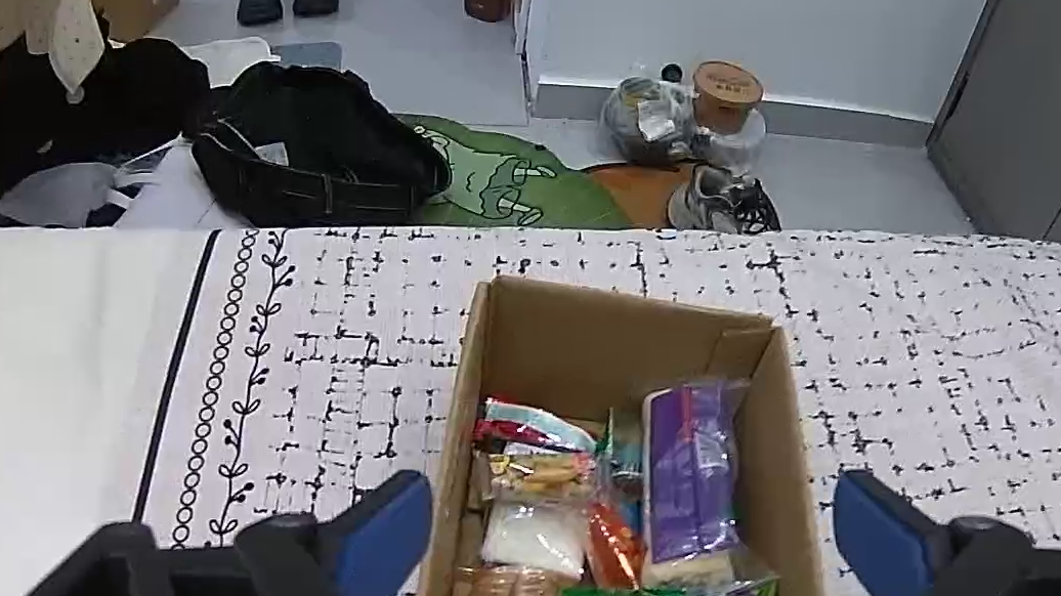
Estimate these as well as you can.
**Question:** Is the purple packet at (691, 535)'s width under 3.2 inches? True or false?
**Answer:** true

**Question:** Please report the distance between the lens and the patterned bedspread at (1021, 382).
**Answer:** 20.2 inches

**Question:** Check which of the black bag at (362, 169) and the cardboard box at (578, 353) is farther from the camera.
**Answer:** the black bag

**Question:** Give me the depth of the purple packet at (691, 535).
**Answer:** 13.0 inches

